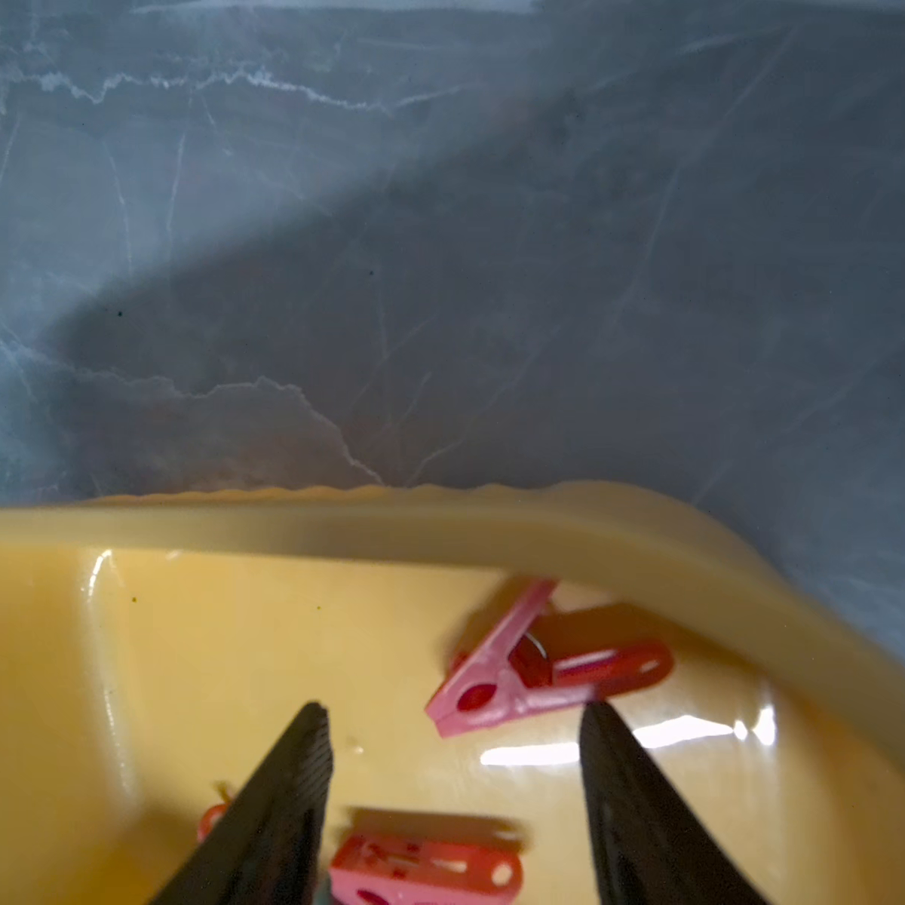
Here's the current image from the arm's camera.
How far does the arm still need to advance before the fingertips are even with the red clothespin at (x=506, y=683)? 1.7 centimeters
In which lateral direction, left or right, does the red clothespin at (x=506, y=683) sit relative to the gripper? Right
